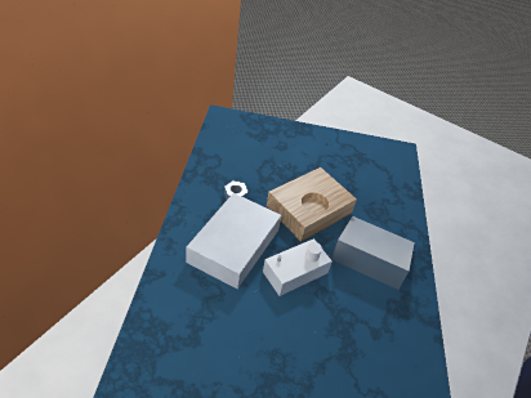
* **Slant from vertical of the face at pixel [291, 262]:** 90 degrees
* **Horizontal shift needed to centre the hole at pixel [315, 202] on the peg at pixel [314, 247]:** 102 mm
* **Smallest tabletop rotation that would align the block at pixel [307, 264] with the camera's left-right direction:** 31 degrees
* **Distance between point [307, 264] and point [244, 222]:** 110 mm
